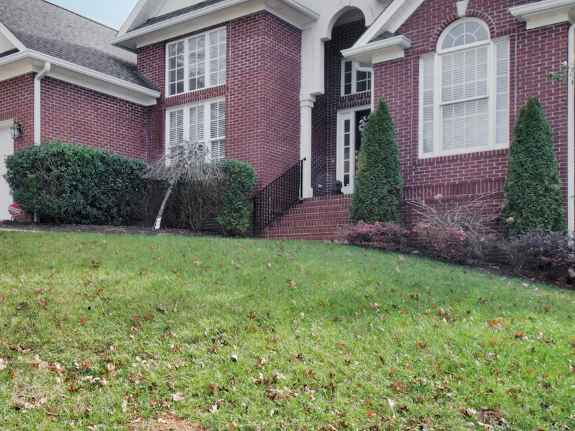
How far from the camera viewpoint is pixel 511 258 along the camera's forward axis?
1223 cm

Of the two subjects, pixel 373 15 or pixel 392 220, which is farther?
pixel 373 15

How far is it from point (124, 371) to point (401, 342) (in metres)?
2.56

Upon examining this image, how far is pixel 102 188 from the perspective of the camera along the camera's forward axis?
13.7 metres

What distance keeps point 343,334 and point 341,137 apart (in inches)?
460

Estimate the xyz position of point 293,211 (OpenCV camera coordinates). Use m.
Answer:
(0.08, -0.09, 15.75)

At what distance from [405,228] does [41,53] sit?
852 cm

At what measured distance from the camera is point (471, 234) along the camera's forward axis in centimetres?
1249

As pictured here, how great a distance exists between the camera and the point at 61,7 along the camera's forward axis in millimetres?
19798

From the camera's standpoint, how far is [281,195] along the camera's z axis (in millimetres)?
16334

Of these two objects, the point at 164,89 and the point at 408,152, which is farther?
the point at 164,89

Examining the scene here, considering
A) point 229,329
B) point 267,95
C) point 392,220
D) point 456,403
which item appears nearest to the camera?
point 456,403

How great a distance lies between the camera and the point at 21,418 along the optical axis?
428 centimetres

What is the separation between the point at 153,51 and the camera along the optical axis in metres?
18.2

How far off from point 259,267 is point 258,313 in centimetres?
189

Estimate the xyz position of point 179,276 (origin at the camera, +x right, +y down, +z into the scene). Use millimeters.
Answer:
(-1244, 696, 7933)

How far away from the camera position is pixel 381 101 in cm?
1472

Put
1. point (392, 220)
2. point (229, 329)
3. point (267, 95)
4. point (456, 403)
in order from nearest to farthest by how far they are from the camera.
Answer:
1. point (456, 403)
2. point (229, 329)
3. point (392, 220)
4. point (267, 95)

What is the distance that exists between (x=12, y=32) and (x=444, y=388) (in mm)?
13458

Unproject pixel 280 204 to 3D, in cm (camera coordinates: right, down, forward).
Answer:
(-22, -25, 1622)

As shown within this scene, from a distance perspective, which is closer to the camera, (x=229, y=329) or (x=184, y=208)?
(x=229, y=329)

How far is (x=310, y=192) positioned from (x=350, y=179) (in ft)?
3.42

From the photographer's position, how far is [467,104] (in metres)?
14.5
